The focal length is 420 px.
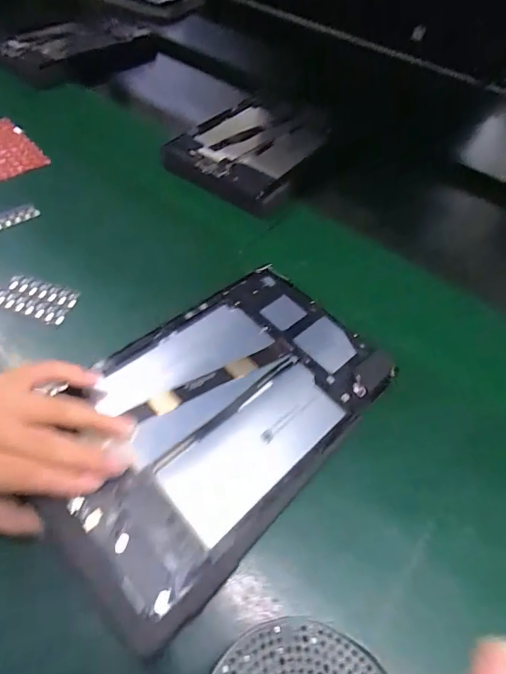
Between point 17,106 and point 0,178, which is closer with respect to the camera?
point 0,178

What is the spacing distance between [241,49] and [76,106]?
1.431 feet

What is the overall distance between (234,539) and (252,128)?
0.488m

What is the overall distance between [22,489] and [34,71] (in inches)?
25.68

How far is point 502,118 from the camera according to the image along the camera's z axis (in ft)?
3.129

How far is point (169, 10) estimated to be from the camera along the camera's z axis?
814 mm

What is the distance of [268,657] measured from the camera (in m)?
0.241

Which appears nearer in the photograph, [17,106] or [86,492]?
[86,492]

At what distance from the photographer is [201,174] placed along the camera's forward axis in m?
0.475

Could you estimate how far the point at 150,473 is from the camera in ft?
0.829

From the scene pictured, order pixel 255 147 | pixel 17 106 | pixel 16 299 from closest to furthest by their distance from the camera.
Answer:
1. pixel 16 299
2. pixel 255 147
3. pixel 17 106

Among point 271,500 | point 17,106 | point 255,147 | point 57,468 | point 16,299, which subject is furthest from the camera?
point 17,106

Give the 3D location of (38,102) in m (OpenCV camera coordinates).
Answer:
(-0.342, -0.373, 0.621)

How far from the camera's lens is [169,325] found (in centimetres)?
32.3

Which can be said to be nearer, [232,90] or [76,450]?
[76,450]

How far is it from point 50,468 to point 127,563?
67 millimetres

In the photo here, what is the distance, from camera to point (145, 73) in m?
0.662

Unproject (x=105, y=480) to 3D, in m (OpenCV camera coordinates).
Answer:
(-0.087, 0.083, 0.241)

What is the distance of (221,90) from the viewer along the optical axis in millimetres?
675

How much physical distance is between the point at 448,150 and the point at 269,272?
30.21 inches

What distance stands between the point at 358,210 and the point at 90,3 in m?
0.774

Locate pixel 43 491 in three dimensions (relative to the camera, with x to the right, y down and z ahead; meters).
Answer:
(-0.117, 0.085, 0.227)

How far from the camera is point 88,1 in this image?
865 mm
